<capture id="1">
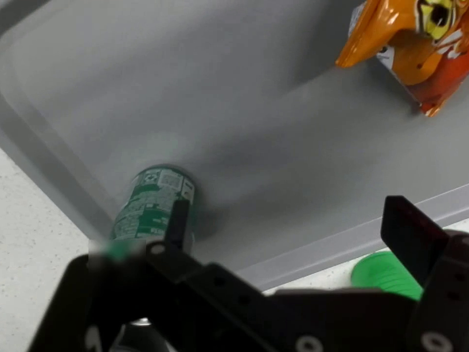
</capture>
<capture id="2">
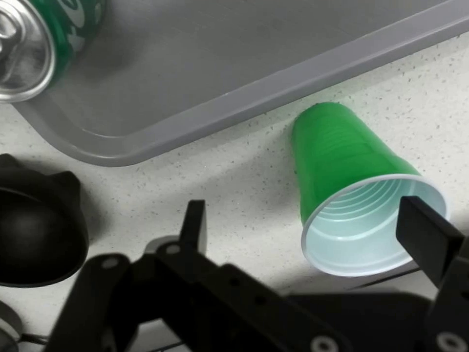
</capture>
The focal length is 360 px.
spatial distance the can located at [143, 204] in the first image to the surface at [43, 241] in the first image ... 15.5 centimetres.
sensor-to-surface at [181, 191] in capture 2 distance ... 34.6 centimetres.
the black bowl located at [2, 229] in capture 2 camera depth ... 32.7 centimetres.
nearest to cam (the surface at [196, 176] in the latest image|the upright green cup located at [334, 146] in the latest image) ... The upright green cup located at [334, 146] in the latest image.
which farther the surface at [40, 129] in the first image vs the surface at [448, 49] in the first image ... The surface at [40, 129] in the first image.
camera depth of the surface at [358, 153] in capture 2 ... 22.4 centimetres.
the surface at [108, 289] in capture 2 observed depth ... 9.5 centimetres.
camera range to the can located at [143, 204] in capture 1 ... 22.8 centimetres.
